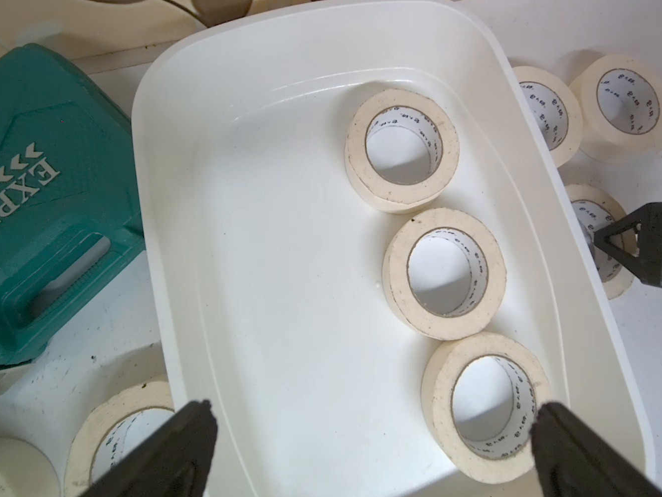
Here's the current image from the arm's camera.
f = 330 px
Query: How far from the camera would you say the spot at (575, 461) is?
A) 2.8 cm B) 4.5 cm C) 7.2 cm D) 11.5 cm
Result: C)
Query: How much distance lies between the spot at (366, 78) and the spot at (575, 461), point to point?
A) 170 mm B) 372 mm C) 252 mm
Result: B)
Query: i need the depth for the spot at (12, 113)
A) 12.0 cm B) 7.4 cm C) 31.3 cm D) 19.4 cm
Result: C)
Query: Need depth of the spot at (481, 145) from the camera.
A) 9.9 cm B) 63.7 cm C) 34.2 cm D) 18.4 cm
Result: C)
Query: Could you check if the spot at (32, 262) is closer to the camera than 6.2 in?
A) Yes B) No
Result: B)
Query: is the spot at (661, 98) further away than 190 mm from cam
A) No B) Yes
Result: B)
